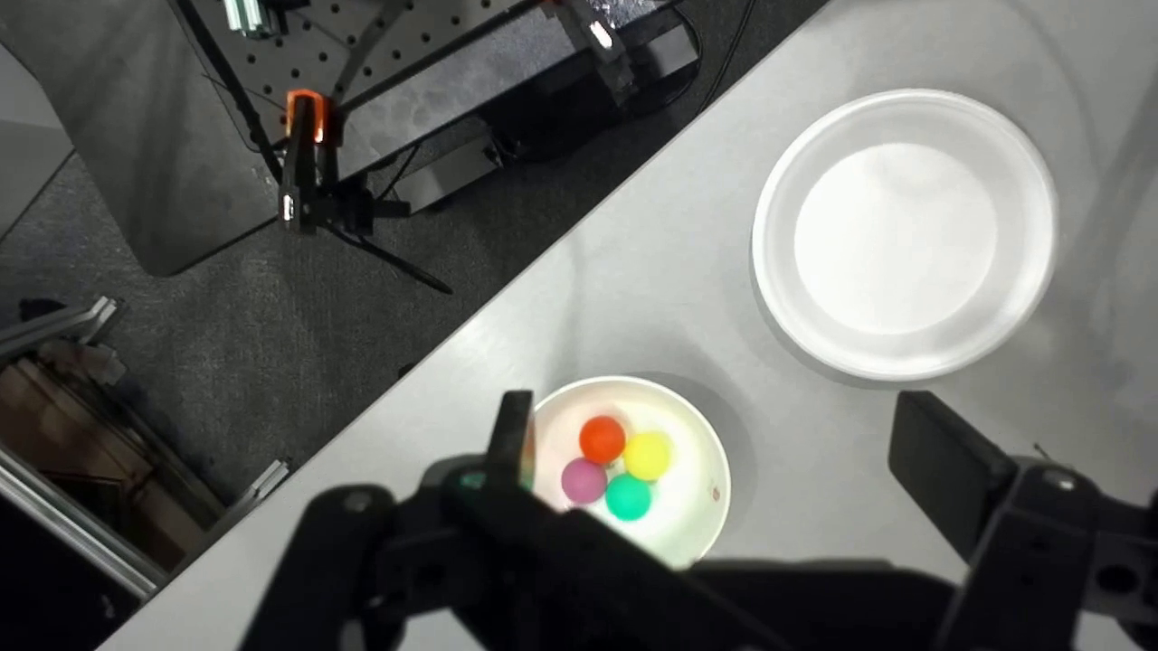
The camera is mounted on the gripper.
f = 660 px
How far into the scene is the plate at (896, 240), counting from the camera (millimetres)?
529 millimetres
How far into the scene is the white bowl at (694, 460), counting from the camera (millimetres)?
547 millimetres
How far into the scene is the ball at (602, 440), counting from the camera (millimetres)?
544 millimetres
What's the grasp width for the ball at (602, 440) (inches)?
1.6 inches
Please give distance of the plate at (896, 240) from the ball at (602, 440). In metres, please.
0.285 metres
